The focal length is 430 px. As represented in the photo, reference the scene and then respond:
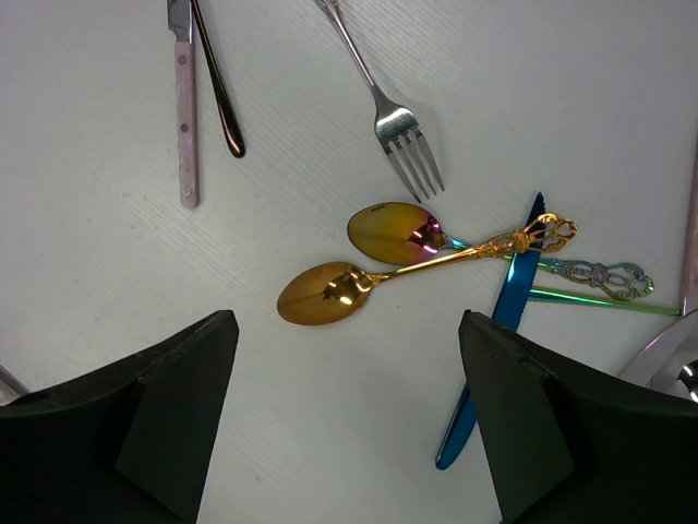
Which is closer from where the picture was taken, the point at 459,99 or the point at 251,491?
the point at 459,99

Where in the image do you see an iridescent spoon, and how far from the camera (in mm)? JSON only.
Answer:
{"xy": [393, 231], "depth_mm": 278}

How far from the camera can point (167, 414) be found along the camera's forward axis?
0.317ft

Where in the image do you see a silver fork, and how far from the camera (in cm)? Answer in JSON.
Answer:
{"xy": [404, 137], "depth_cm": 28.2}

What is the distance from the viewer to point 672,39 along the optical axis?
253mm

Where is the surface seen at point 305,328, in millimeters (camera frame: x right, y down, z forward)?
(-30, 52, 328)

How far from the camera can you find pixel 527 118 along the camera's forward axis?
0.275 metres

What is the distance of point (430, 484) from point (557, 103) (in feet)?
0.958

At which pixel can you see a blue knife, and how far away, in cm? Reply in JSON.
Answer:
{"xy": [514, 295], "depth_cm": 29.4}

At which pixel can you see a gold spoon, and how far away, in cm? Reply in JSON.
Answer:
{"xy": [327, 293], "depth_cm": 29.7}

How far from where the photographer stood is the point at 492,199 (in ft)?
0.945

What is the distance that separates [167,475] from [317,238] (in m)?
0.227

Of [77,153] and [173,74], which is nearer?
[173,74]

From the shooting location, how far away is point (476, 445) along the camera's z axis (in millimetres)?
324

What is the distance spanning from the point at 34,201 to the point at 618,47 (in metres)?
0.437

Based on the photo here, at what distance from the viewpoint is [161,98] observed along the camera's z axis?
0.312m

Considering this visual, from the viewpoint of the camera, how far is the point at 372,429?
0.336m

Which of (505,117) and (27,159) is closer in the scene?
(505,117)

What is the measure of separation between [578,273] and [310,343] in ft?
0.645

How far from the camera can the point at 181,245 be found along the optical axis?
1.090 ft

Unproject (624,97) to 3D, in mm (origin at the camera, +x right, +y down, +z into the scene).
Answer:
(173, -101, 263)
